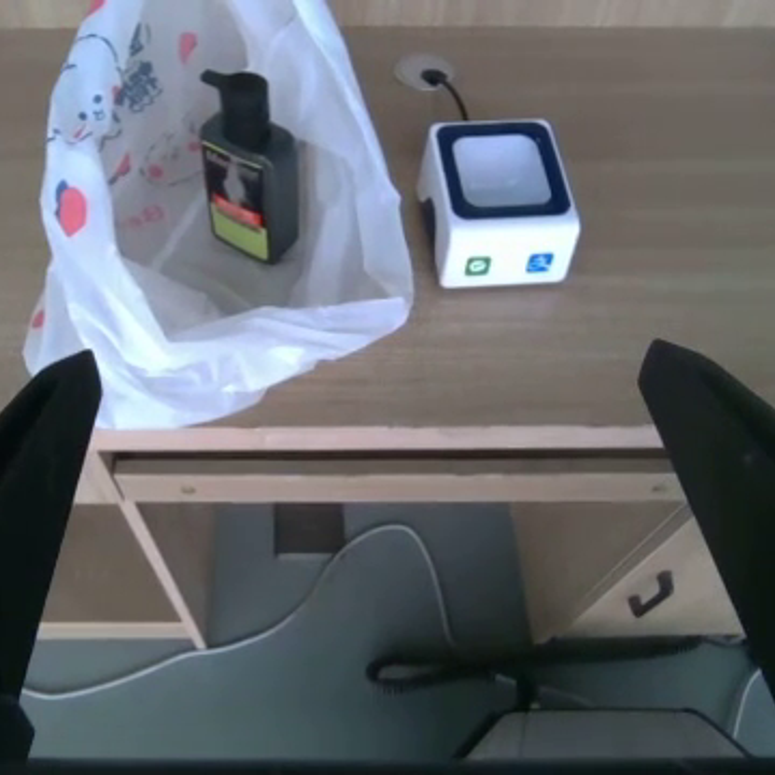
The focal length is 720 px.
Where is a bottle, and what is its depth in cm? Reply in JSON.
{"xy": [246, 143], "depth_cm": 47.0}
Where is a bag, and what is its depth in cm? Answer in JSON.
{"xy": [168, 347], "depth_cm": 37.6}
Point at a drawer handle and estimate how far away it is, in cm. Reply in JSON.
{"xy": [642, 606], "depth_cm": 81.3}
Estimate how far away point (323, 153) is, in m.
0.528
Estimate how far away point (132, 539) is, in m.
1.071
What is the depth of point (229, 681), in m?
1.066
